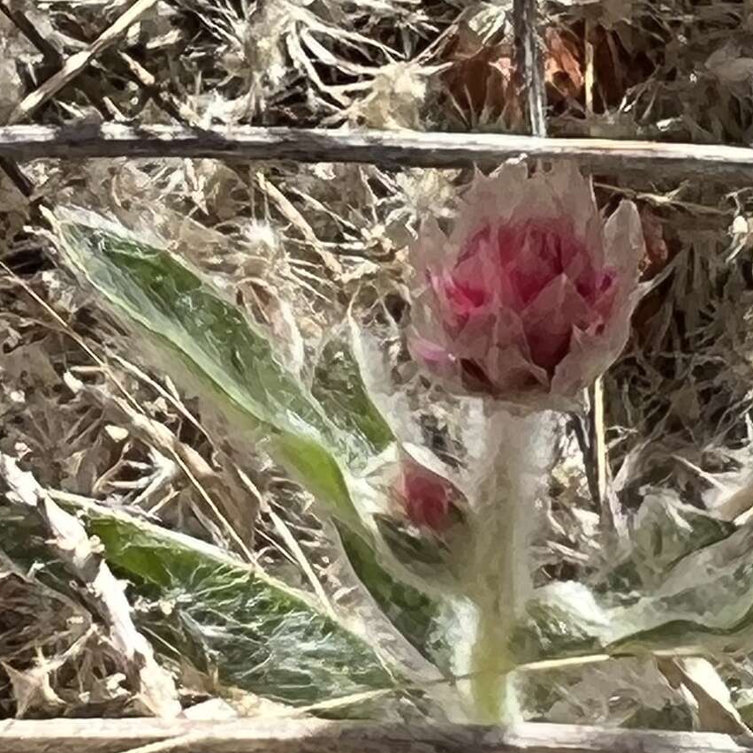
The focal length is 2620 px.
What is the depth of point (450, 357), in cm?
19.7
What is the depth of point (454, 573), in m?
0.211
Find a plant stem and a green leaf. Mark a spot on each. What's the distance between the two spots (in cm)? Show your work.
Plant stem: at (502, 557), depth ~ 20.7 cm
Green leaf: at (190, 602), depth ~ 22.2 cm
Offset in the image plane ~ 2.6 cm
Depth offset = 22.2 - 20.7 = 1.5 cm
Total distance = sqrt(offset in the image plane**2 + depth offset**2) = sqrt(2.6**2 + 1.5**2) = 3.0 cm
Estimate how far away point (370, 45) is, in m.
0.259
